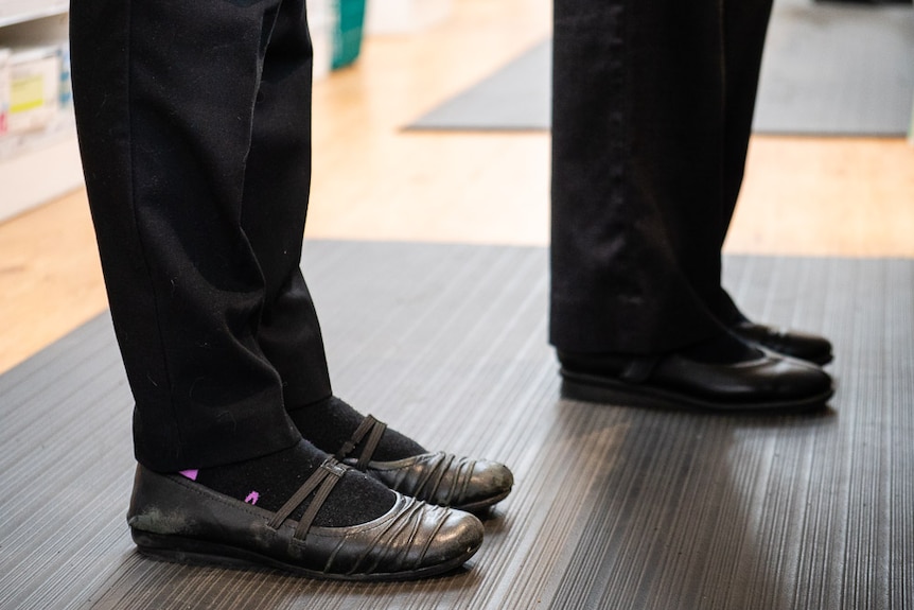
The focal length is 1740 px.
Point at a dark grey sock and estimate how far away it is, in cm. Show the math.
Position in the image: (288, 478)
Opposite edges: (182, 472), (392, 502)
Span in the image = √((392 - 182)² + (502 - 472)²) = 212 px
Physical span ≈ 14.8 cm
Distance from the camera = focal length · physical span / span in the image = 1740 · 14.8 / 212 = 121.5 cm
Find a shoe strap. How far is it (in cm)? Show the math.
Position in the image: (304, 491)
Opposite edges: (278, 528), (338, 463)
Span in the image = √((338 - 278)² + (528 - 463)²) = 88 px
Physical span ≈ 6.2 cm
Distance from the camera = focal length · physical span / span in the image = 1740 · 6.2 / 88 = 122.6 cm
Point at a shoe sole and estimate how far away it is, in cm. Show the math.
Position in the image: (258, 560)
Opposite edges: (137, 547), (474, 554)
Span in the image = √((474 - 137)² + (554 - 547)²) = 337 px
Physical span ≈ 23.9 cm
Distance from the camera = focal length · physical span / span in the image = 1740 · 23.9 / 337 = 123.4 cm
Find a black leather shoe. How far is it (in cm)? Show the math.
Position in the image: (296, 542)
Opposite edges: (127, 517), (477, 549)
Span in the image = √((477 - 127)² + (549 - 517)²) = 351 px
Physical span ≈ 24.4 cm
Distance from the camera = focal length · physical span / span in the image = 1740 · 24.4 / 351 = 121.0 cm
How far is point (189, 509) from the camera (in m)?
1.213
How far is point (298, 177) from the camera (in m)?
1.236
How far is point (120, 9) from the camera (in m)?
1.085
